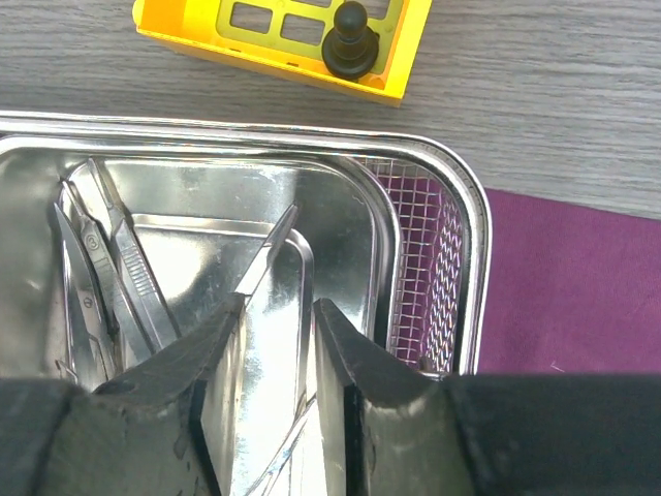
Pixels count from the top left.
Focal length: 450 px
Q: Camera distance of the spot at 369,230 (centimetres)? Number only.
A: 18.2
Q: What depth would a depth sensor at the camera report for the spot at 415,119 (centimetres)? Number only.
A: 18.0
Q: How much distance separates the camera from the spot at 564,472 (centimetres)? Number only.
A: 3.1
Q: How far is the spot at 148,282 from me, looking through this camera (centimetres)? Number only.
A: 19.2
